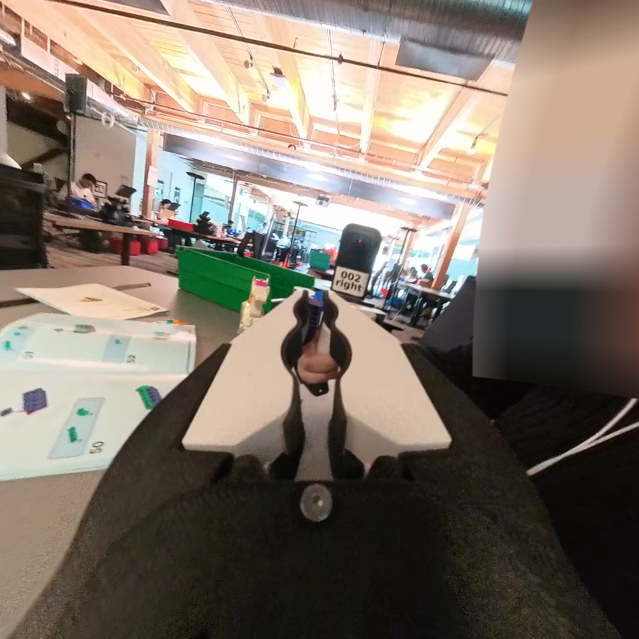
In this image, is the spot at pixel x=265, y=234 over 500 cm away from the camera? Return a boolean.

false

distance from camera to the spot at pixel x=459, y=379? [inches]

around 14.5 in

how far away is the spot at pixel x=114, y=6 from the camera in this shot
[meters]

around 3.254 m

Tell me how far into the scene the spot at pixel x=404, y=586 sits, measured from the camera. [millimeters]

around 41 mm

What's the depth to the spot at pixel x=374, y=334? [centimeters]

around 10.0 cm

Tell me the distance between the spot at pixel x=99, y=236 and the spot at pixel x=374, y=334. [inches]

around 231.1 in

